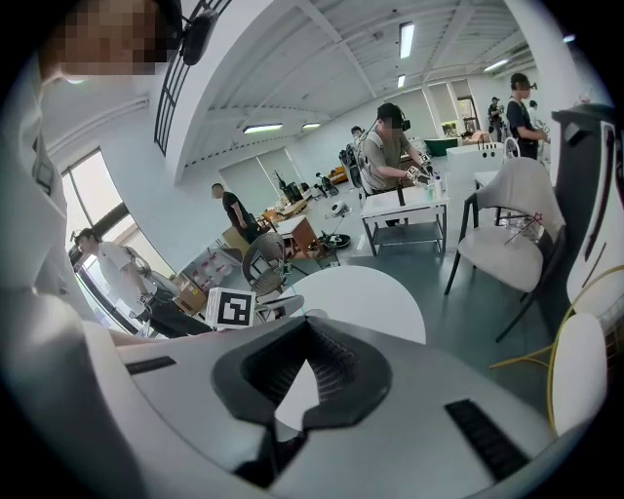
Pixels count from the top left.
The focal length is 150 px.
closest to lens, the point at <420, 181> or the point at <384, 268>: the point at <420, 181>
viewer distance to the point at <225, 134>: 2.61 meters
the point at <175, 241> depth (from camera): 2.73 meters
